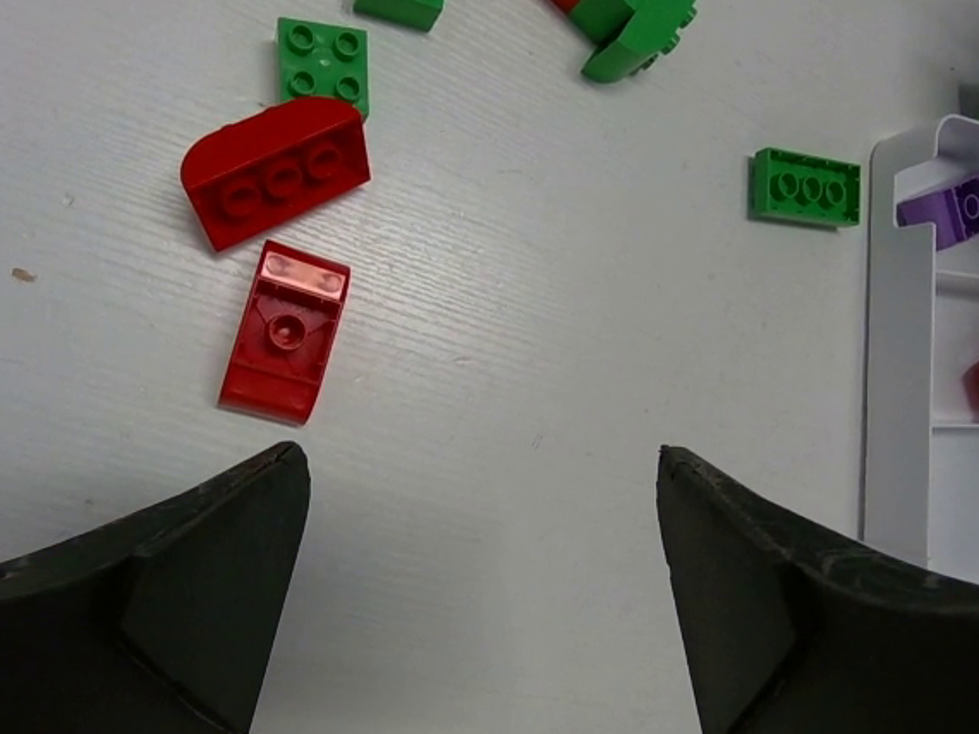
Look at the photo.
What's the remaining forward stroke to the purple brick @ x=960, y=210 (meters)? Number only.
0.228
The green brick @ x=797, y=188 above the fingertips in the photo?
yes
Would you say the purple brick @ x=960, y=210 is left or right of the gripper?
right
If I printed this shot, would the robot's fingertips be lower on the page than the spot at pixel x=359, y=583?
no
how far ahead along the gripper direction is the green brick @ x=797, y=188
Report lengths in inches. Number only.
8.2
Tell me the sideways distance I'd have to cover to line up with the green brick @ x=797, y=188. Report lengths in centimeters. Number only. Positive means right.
+15.1
